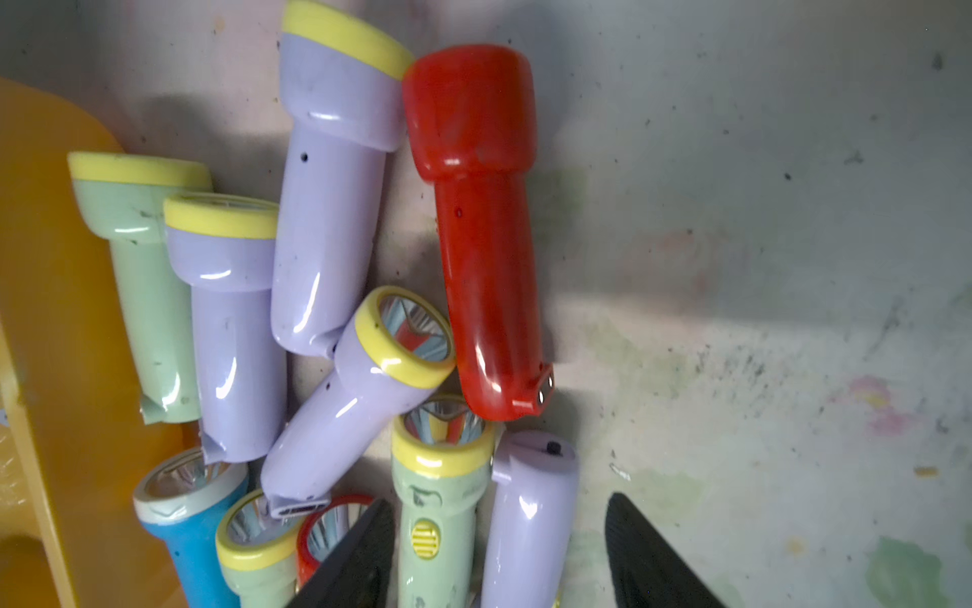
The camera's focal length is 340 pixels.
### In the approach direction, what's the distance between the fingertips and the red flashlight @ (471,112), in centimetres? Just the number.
6.2

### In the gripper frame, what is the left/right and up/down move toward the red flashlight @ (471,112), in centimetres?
0.7 to the left; 9.3 up

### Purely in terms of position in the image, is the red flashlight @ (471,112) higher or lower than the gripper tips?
higher

